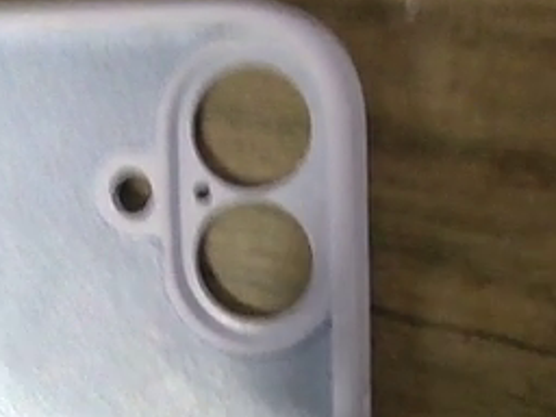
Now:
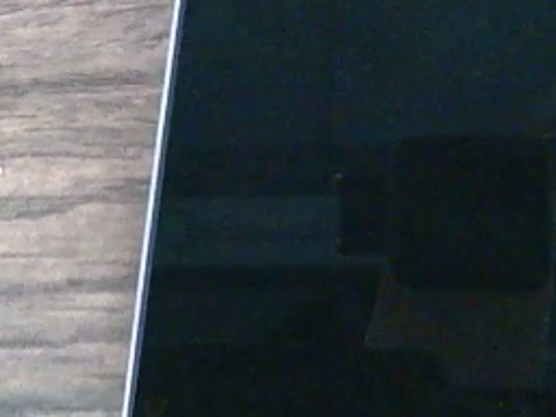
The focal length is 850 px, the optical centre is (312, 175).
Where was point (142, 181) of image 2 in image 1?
out of view
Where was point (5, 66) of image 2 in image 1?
out of view
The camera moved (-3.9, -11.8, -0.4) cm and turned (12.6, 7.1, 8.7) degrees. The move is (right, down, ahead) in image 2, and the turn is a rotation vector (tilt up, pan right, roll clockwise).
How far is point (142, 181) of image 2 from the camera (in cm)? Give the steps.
Match in image 1: out of view, so can't triangulate
Depth ≈ 12.8 cm
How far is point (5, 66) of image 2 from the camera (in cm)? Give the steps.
Match in image 1: out of view, so can't triangulate
Depth ≈ 13.1 cm
